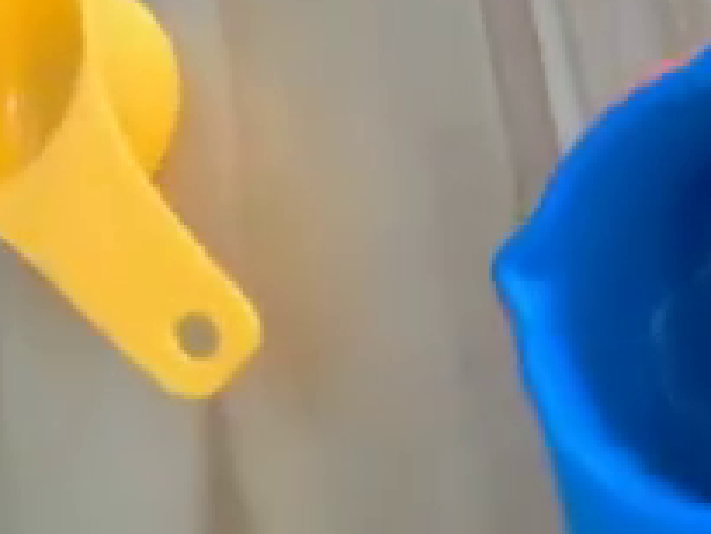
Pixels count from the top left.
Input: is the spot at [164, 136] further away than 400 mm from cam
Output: No
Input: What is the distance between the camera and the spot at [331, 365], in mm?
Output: 286 mm
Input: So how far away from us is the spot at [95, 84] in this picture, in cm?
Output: 29.1 cm
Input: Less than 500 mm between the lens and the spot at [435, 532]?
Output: Yes
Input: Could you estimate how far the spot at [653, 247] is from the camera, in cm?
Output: 21.0 cm
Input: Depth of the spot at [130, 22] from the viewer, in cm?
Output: 31.6 cm
